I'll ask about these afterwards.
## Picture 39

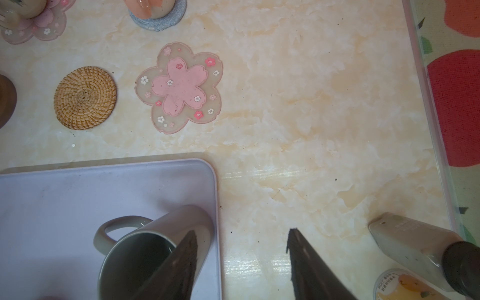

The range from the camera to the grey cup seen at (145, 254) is 20cm.
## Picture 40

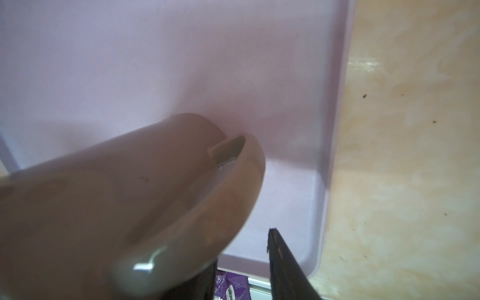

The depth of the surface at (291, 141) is 12cm.
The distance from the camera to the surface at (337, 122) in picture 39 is 27cm.
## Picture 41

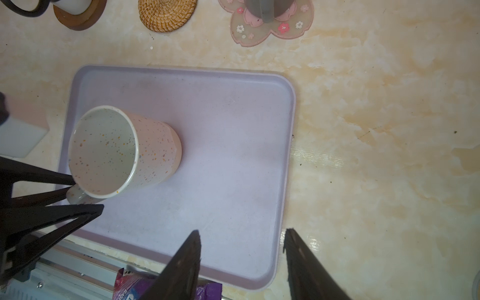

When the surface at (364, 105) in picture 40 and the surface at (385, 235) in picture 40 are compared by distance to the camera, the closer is the surface at (364, 105) in picture 40.
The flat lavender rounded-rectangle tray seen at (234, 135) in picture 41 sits 24cm from the camera.
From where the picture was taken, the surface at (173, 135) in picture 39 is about 28cm away.
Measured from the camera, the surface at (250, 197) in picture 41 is 23cm away.
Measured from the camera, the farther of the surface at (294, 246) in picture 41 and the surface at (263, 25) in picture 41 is the surface at (263, 25) in picture 41.
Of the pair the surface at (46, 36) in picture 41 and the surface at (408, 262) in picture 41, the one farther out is the surface at (46, 36) in picture 41.
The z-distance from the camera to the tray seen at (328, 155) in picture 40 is 12cm.
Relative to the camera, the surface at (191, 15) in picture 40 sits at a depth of 11cm.
